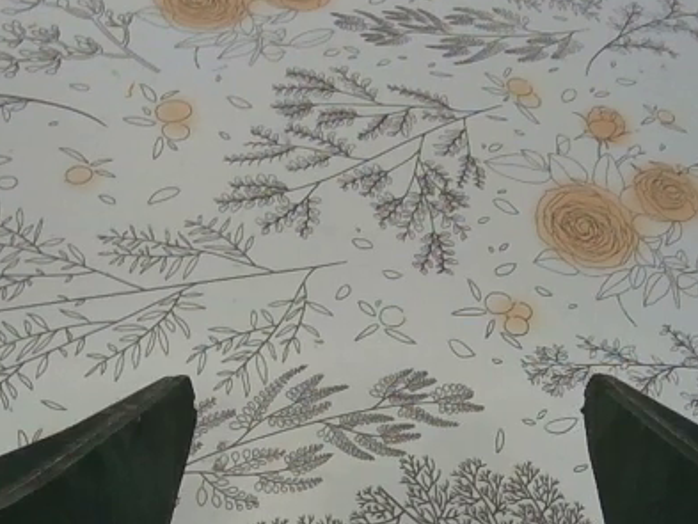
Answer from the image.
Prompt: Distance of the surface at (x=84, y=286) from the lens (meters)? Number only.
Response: 0.220

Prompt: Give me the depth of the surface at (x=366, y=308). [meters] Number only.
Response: 0.226

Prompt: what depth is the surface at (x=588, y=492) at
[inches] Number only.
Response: 7.8

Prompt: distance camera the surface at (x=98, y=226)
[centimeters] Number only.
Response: 23.3

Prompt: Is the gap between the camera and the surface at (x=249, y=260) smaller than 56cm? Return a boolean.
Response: true

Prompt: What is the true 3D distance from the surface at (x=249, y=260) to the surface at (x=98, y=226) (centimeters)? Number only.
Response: 5.0

